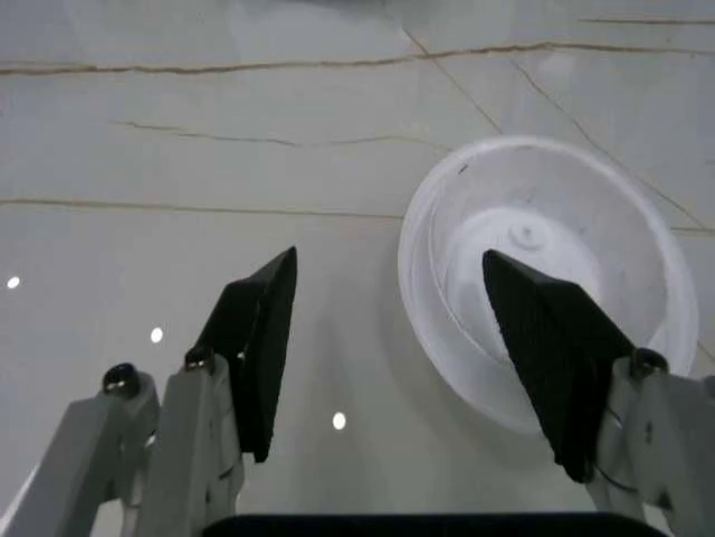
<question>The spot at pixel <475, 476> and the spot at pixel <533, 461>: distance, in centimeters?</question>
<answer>About 2 cm apart.</answer>
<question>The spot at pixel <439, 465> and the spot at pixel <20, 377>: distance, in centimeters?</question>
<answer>About 15 cm apart.</answer>
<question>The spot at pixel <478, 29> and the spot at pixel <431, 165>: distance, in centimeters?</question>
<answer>About 11 cm apart.</answer>
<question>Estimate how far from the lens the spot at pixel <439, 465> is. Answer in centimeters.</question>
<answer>That's 11 cm.</answer>
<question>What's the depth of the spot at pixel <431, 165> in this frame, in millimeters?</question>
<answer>The spot at pixel <431, 165> sits about 181 mm away.</answer>
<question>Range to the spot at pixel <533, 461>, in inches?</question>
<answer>I'd estimate 4 in.</answer>
